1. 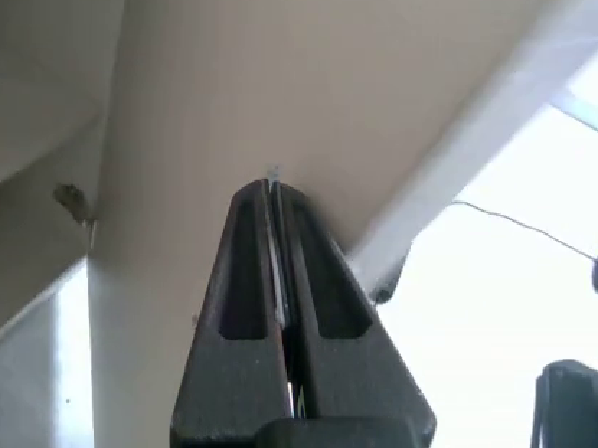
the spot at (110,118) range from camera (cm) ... 46.1
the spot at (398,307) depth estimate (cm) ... 105.1
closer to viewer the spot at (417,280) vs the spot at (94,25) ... spot at (94,25)
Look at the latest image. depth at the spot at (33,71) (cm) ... 46.4
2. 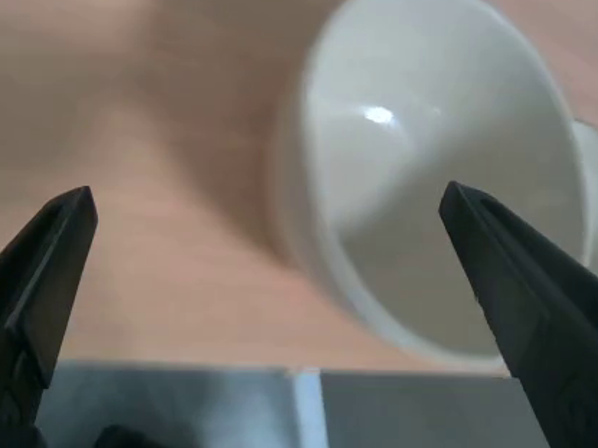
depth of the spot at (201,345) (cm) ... 18.3
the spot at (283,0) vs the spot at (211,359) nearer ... spot at (211,359)
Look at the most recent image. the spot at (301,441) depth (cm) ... 101.8
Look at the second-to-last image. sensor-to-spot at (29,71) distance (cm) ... 46.2
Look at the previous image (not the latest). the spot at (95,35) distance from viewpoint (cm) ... 41.9
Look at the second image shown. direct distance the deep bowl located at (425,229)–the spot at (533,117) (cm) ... 6.8
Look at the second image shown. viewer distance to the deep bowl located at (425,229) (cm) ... 24.1
